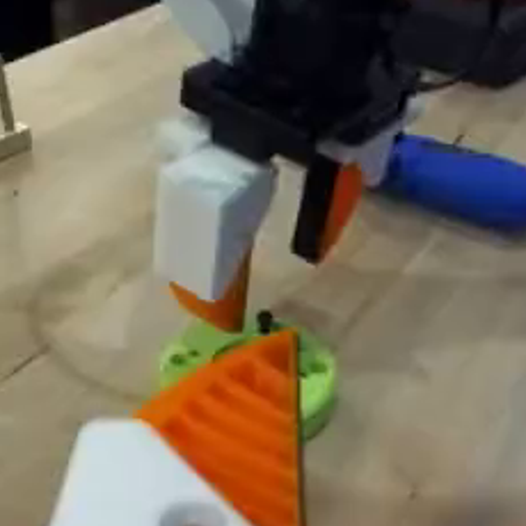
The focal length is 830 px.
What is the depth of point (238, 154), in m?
0.339
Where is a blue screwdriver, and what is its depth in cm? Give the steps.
Location: (472, 186)
Opposite edges: (472, 222), (494, 157)
Span in the image = sqrt((494 - 472)**2 + (222 - 157)**2) = 69 px
Real span ~ 4.6 cm
Distance = focal length * real span / span in the image = 830 * 4.6 / 69 = 55.3 cm
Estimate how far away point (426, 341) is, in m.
0.470
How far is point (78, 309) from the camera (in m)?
0.477
